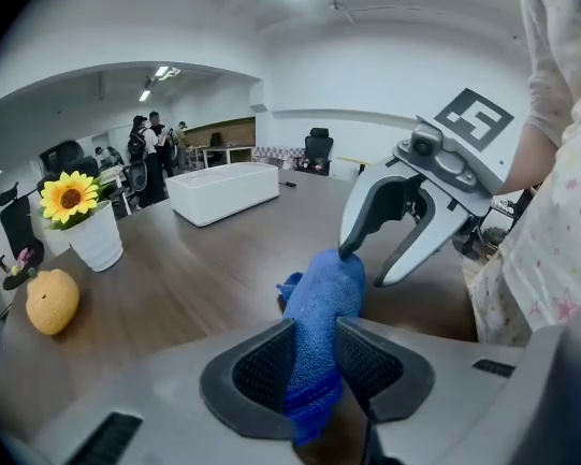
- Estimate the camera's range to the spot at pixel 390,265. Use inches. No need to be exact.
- 4 in.
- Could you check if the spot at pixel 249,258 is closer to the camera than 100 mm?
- No.
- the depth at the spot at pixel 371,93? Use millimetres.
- 1820 mm.
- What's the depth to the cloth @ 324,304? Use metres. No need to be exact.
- 0.12 m.
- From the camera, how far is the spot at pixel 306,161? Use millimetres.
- 2765 mm.
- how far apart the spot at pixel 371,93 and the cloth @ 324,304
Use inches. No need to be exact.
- 116 in.
